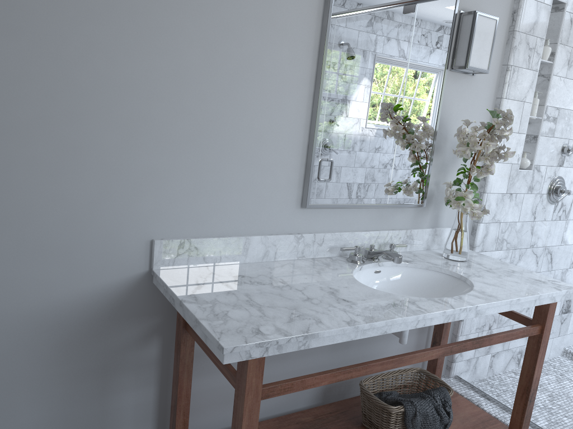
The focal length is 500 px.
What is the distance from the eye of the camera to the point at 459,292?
206 centimetres

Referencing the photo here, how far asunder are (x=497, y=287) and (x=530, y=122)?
4.06 meters

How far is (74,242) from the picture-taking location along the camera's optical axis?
1.62 m

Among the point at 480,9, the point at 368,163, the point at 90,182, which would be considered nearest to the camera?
the point at 90,182

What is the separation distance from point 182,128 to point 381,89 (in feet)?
2.89

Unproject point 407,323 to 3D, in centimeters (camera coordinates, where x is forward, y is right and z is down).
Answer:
(160, 39, 35)

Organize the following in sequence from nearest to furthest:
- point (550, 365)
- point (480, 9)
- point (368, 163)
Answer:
point (368, 163) < point (480, 9) < point (550, 365)

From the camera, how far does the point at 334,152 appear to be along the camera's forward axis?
2.05m

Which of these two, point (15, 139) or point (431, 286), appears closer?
point (15, 139)

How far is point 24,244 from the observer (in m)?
1.55

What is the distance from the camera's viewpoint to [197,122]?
1746mm

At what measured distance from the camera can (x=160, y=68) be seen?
5.38ft

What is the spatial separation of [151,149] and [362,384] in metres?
1.32

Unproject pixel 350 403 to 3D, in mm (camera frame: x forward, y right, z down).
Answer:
(2340, 300, 893)

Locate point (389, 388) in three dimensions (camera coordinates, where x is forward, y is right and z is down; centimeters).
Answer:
(228, 47, 80)

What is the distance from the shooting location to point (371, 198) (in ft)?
7.24

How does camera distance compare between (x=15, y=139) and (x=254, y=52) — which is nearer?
(x=15, y=139)

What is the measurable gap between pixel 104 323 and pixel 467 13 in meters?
2.00

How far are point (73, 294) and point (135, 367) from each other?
0.38 metres

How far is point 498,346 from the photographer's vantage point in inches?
191

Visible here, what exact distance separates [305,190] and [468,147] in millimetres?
742

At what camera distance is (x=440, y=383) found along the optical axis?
7.41 feet

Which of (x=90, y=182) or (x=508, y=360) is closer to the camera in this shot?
(x=90, y=182)
